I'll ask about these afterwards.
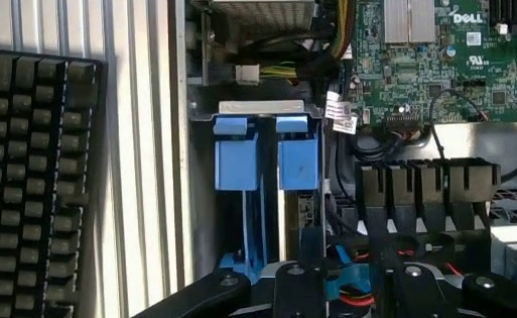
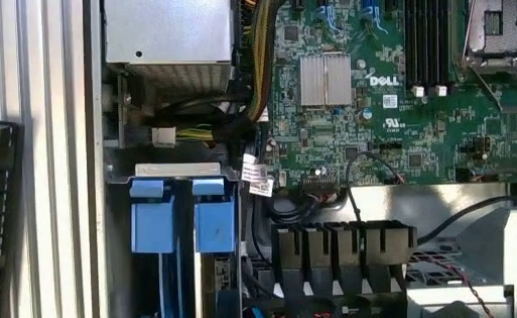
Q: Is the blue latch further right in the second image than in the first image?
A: no
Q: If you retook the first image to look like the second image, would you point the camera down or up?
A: up
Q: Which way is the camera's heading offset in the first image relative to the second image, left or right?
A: left
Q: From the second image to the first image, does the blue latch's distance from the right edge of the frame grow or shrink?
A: shrink
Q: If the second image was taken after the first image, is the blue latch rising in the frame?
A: no
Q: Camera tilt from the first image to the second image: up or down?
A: up
